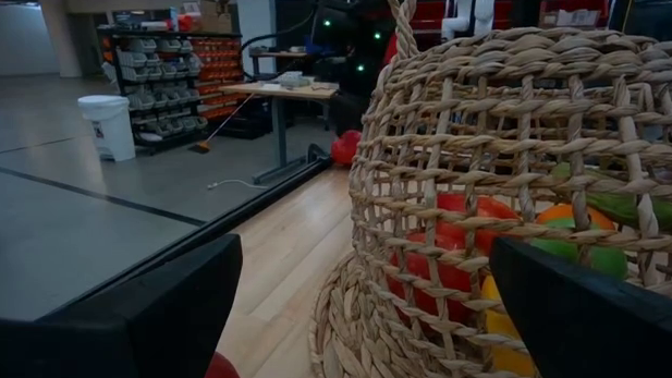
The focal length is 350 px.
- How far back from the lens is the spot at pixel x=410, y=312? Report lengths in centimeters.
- Roughly 22.3cm
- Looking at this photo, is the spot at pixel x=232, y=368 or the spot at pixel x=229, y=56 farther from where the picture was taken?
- The spot at pixel x=229, y=56
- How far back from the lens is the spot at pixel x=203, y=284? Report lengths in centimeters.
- Roughly 8.1cm
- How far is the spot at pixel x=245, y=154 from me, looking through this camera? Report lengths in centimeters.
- Roughly 389.7cm
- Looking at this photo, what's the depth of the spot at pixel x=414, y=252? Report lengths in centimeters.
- Roughly 21.0cm
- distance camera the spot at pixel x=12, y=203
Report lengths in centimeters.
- Roughly 273.4cm
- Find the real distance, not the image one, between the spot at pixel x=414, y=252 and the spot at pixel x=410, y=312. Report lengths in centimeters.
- Roughly 4.3cm
